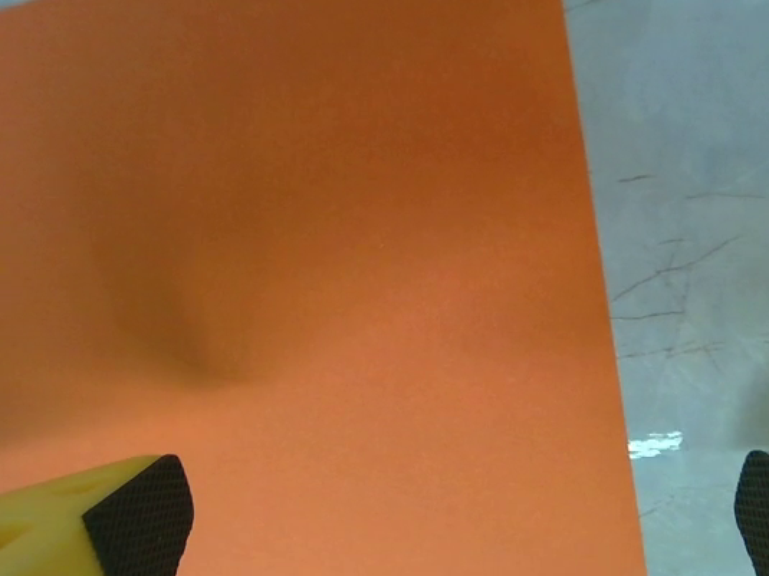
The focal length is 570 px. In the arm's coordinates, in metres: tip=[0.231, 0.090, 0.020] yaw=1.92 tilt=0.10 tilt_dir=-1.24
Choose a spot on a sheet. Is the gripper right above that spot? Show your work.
Sheet: pixel (318, 283)
Spot straight below the gripper: (468, 429)
Offset right in the picture ≈ -0.025 m
Offset up in the picture ≈ 0.029 m
Picture right, in the arm's axes = (cos(yaw), sin(yaw)) = (cos(1.92), sin(1.92)) = (-0.342, 0.940)
Picture up, in the arm's axes = (-sin(yaw), cos(yaw)) = (-0.940, -0.342)
Move = offset right * picture right + offset up * picture up = -0.025 * (-0.342, 0.940) + 0.029 * (-0.940, -0.342) = (-0.019, -0.033) m
New position = tip + move = (0.231, 0.090) + (-0.019, -0.033) = (0.212, 0.057) m
Distance to move = sqrt((-0.019)^2 + (-0.033)^2) = 0.038 m
Lined up (within 0.02 m)? 0.038 >= 0.02, so no
